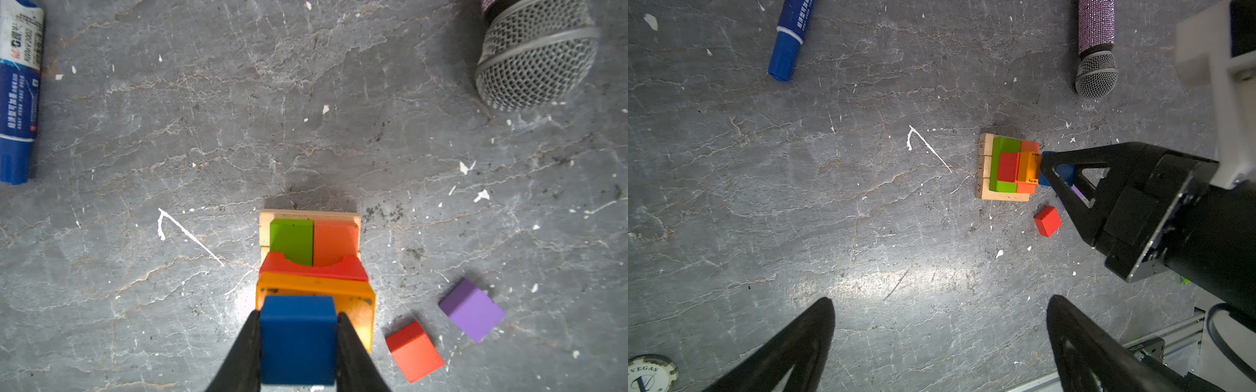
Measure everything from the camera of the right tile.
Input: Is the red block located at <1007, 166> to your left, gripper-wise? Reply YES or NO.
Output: NO
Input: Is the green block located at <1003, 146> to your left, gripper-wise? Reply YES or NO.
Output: NO
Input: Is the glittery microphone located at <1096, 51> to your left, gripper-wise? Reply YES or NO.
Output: NO
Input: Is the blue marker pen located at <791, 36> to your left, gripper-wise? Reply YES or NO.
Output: YES
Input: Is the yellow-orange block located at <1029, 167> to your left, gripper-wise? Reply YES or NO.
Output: NO
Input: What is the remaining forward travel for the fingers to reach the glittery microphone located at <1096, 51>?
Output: Approximately 274 millimeters
